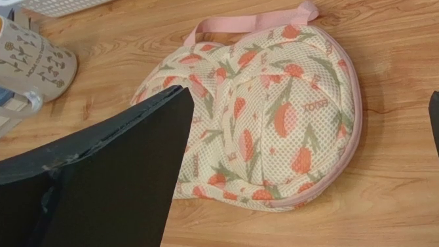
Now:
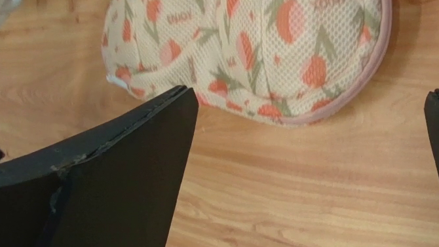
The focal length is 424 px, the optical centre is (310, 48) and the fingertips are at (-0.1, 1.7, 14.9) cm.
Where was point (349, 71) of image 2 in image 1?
[329, 159]
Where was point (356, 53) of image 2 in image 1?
[335, 145]
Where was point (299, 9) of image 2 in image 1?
[293, 111]
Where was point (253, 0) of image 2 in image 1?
[257, 105]
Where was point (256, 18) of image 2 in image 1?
[258, 118]
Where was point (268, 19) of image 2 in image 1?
[268, 118]
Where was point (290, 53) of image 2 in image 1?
[283, 145]
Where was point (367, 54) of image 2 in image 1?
[343, 146]
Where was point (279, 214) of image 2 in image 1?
out of view
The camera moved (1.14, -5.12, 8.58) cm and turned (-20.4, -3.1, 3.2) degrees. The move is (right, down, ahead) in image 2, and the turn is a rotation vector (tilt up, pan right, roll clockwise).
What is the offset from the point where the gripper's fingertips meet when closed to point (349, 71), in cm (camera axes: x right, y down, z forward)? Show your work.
In image 1: (329, 159)
Lens distortion: small
Without the rotation = (329, 159) rotated by (20.4, 3.1, -3.2) degrees = (353, 4)
Shift in y = 4 − 71 = -67 px
Pixels from centre = 4 − 48 = -44 px
Depth = (focal length × move down − pixels from centre × move ahead) / shift = (424 × (-5.12) − (-44) × 8.58) / (-67) = (-2170.88 − (-377.52)) / (-67) = -1793.36 / (-67) = 26.8 cm
Right of the camera = (x − centre x) × depth / focal length = (349 − 310) × 26.8 / 424 = 2.5 cm
Down from the camera = (y − centre y) × depth / focal length = (71 − 48) × 26.8 / 424 = 1.5 cm
Offset = (right, down, depth) − fingertips = (2.5, 1.5, 26.8) − (-0.1, 1.7, 14.9) = (2.6, -0.2, 11.9) cm
Between the fingers? no
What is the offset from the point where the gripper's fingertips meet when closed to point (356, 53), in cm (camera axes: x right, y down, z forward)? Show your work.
In image 1: (335, 145)
Lens distortion: small
Without the rotation = (335, 145) rotated by (20.4, 3.1, -3.2) degrees = (359, -10)
Shift in y = -10 − 53 = -63 px
Pixels from centre = -10 − 48 = -58 px
Depth = (focal length × move down − pixels from centre × move ahead) / shift = (424 × (-5.12) − (-58) × 8.58) / (-63) = (-2170.88 − (-497.64)) / (-63) = -1673.24 / (-63) = 26.6 cm
Right of the camera = (x − centre x) × depth / focal length = (356 − 310) × 26.6 / 424 = 2.9 cm
Down from the camera = (y − centre y) × depth / focal length = (53 − 48) × 26.6 / 424 = 0.3 cm
Offset = (right, down, depth) − fingertips = (2.9, 0.3, 26.6) − (-0.1, 1.7, 14.9) = (3.0, -1.4, 11.7) cm
Between the fingers? no
